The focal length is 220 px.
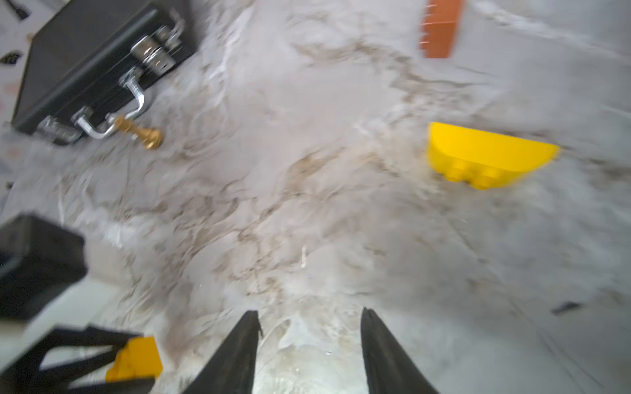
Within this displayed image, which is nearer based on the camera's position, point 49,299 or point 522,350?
point 49,299

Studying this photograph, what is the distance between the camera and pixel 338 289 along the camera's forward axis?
0.553 feet

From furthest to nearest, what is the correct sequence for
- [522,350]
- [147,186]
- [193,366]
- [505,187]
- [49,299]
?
[147,186] → [193,366] → [505,187] → [522,350] → [49,299]

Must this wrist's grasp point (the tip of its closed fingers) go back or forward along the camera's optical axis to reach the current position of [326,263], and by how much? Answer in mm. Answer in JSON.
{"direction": "forward", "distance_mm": 82}

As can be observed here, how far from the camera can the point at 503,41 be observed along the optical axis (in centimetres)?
17.0

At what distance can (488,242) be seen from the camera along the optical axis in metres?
0.143

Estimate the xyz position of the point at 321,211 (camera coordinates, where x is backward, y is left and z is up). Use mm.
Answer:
(-189, -9, -12)

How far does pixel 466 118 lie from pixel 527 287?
0.112 m

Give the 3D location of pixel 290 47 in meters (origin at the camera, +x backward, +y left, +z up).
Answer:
(-0.251, 0.023, 0.157)

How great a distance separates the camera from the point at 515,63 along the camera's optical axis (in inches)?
6.44

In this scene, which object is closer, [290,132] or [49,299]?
[49,299]

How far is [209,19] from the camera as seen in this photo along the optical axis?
1.064 ft

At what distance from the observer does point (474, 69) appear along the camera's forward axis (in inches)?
6.82

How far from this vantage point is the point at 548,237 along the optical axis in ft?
0.438

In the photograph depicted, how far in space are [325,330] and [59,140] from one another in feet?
1.591

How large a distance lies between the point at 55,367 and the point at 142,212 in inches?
5.91

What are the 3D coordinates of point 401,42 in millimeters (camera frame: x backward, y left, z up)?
(-202, -83, 131)

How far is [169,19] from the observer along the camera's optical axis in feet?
0.898

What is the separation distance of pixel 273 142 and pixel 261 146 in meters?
0.015

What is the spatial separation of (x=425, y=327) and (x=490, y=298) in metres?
0.043

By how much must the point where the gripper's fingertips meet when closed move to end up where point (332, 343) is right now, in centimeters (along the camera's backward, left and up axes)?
(-6.6, -1.5, -5.0)

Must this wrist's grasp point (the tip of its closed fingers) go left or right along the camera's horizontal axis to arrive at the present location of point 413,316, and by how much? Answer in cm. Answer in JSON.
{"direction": "right", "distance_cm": 6.8}

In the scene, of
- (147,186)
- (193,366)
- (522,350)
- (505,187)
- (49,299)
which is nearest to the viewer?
(49,299)

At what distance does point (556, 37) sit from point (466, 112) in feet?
0.249

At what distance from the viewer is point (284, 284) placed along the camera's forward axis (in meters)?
0.185

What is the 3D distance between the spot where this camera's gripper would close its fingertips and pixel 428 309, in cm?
9.4
